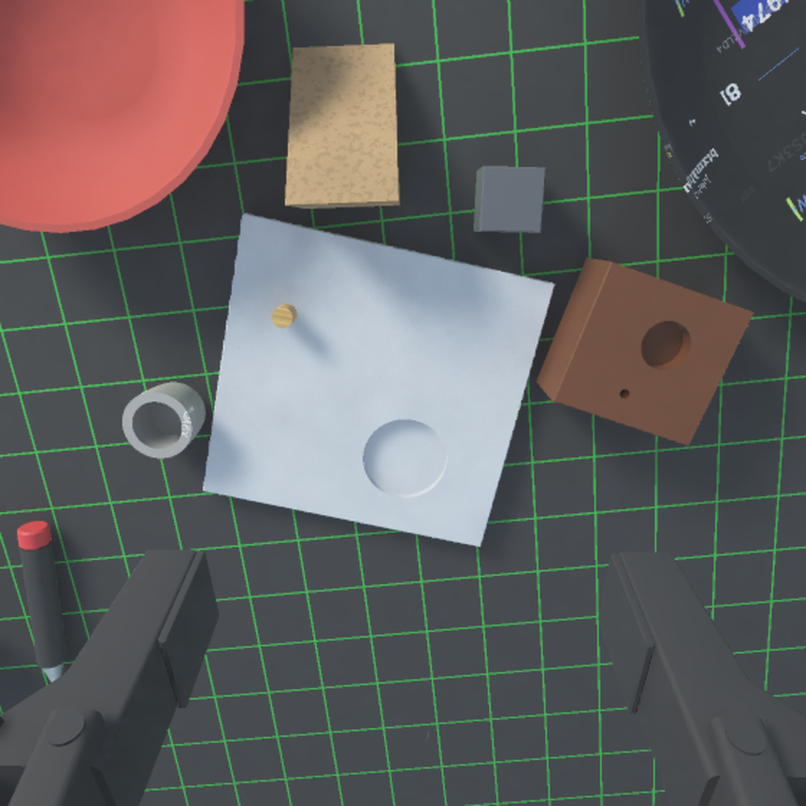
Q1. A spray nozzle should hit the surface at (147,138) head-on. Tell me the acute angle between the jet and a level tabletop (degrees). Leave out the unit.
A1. 57

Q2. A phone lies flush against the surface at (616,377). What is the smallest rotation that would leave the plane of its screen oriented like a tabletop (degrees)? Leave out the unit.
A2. 0

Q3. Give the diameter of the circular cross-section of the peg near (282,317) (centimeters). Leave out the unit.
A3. 0.9

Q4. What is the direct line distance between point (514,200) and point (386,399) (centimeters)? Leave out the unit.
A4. 10.3

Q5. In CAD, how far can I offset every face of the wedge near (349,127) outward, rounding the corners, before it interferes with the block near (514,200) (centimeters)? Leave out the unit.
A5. 3.3

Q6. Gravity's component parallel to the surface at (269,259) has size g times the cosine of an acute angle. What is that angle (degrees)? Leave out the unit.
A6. 90

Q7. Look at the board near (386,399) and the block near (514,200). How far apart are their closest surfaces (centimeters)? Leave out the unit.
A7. 1.4

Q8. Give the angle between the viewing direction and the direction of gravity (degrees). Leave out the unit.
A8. 16

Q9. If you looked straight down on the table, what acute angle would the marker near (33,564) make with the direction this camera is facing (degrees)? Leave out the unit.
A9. 1

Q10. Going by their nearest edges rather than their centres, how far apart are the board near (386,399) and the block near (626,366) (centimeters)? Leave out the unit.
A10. 0.6

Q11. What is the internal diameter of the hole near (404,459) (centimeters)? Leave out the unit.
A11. 4.0

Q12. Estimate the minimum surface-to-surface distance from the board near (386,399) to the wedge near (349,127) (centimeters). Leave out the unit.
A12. 0.7

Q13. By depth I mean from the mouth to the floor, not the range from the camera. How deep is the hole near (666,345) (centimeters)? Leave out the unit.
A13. 0.8

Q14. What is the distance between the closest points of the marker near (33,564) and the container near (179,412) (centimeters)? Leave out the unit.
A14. 7.6

